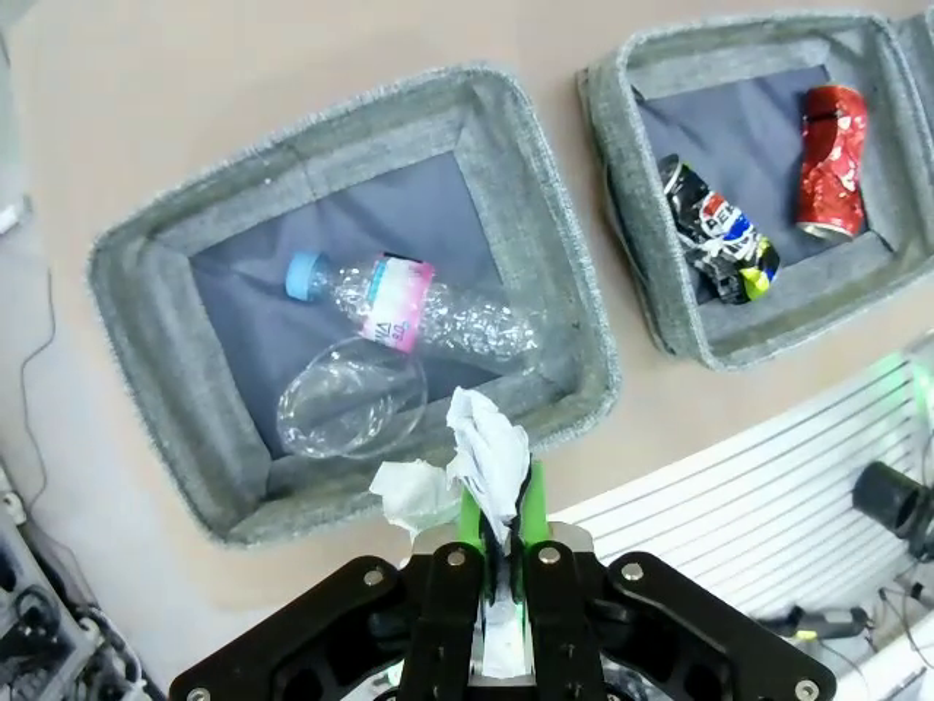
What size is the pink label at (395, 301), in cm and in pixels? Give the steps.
Physical size ≈ 5.3 cm
Edge pixels: (384, 343), (406, 260)
Size in pixels = sqrt((406 - 384)^2 + (343 - 260)^2) = 86 px
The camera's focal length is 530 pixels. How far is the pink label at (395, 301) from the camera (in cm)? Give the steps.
Depth = focal length * physical size / size in pixels = 530 * 5.3 / 86 = 32.7 cm
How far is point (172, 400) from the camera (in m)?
0.322
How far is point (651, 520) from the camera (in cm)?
57.2
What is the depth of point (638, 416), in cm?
39.4
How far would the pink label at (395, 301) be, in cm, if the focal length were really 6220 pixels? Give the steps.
Depth = focal length * physical size / size in pixels = 6220 * 5.3 / 86 = 383.3 cm
